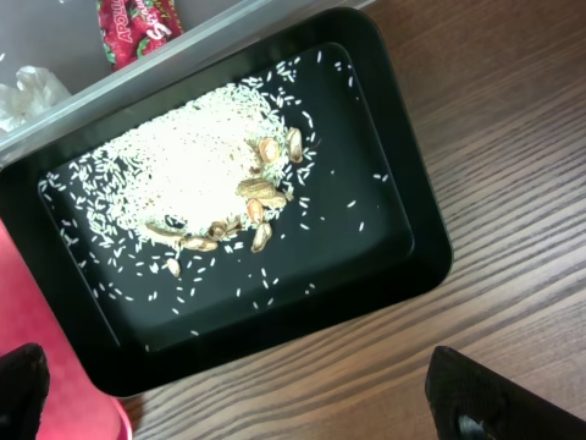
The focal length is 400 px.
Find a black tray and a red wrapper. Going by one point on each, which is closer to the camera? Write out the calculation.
Black tray: pixel (371, 268), depth ≈ 29.6 cm
Red wrapper: pixel (138, 22), depth ≈ 26.0 cm
Compare the depths: 26.0 < 29.6
Closer to the camera: red wrapper
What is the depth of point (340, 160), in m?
0.280
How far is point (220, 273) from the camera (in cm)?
30.5
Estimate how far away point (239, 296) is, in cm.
30.8
